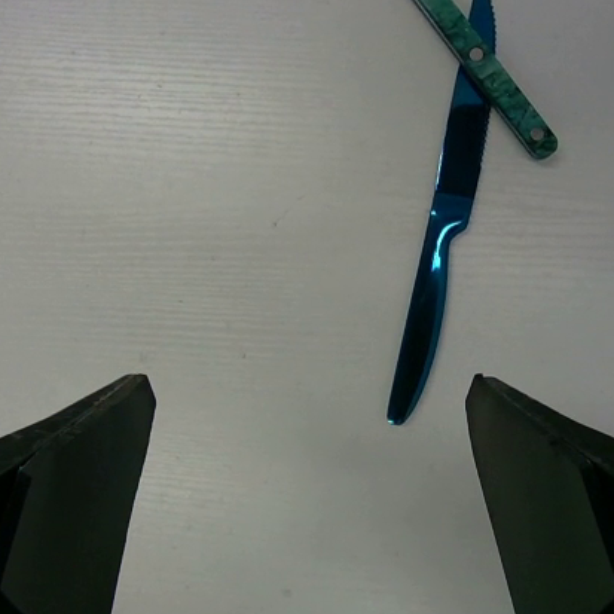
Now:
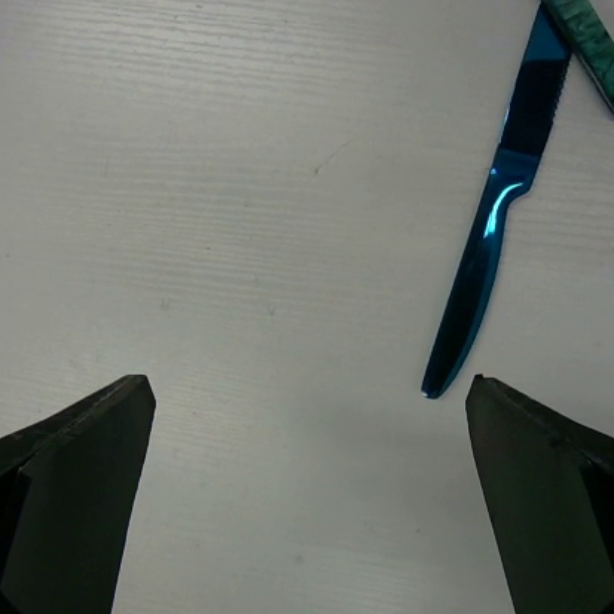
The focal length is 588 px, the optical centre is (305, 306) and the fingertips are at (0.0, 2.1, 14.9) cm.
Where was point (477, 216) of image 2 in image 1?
[423, 254]
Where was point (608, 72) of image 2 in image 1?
[522, 120]
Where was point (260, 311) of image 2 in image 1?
[234, 356]
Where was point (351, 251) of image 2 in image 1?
[312, 294]
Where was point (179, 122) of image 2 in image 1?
[147, 189]
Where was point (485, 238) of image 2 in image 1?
[432, 273]
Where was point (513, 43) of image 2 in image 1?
[439, 102]
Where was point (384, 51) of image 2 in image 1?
[327, 114]
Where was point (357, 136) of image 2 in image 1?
[309, 190]
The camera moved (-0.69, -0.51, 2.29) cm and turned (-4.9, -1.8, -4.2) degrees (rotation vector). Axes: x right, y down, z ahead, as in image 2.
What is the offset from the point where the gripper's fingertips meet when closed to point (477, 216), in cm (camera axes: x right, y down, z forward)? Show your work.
In image 1: (423, 254)
Lens distortion: small
Corrected for the turn = (423, 254) rotated by (4.9, 1.8, 4.2) degrees = (449, 212)
Disparity in x = 449 - 477 = -28 px
Pixels from centre = 449 - 305 = 144 px
Depth = (focal length * move right - pixels from centre * move ahead) / disparity = (588 * (-0.69) - 144 * 2.29) / (-28) = (-405.72 - 329.76) / (-28) = -735.48 / (-28) = 26.3 cm
Right of the camera = (x - centre x) * depth / focal length = (477 - 305) * 26.3 / 588 = 7.7 cm
Down from the camera = (y - centre y) * depth / focal length = (216 - 306) * 26.3 / 588 = -4.0 cm
Offset = (right, down, depth) - fingertips = (7.7, -4.0, 26.3) - (0.0, 2.1, 14.9) = (7.7, -6.1, 11.4) cm
Would the fingertips close on that exact spot? no
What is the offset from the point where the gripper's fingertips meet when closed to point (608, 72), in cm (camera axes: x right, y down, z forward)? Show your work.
In image 1: (522, 120)
Lens distortion: small
Corrected for the turn = (522, 120) rotated by (4.9, 1.8, 4.2) degrees = (566, 78)
Disparity in x = 566 - 608 = -42 px
Pixels from centre = 566 - 305 = 261 px
Depth = (focal length * move right - pixels from centre * move ahead) / disparity = (588 * (-0.69) - 261 * 2.29) / (-42) = (-405.72 - 597.69) / (-42) = -1003.41 / (-42) = 23.9 cm
Right of the camera: about 12.5 cm
Down from the camera: about -9.6 cm
Offset = (right, down, depth) - fingertips = (12.5, -9.6, 23.9) - (0.0, 2.1, 14.9) = (12.5, -11.7, 9.0) cm
Would the fingertips close on that exact spot? no
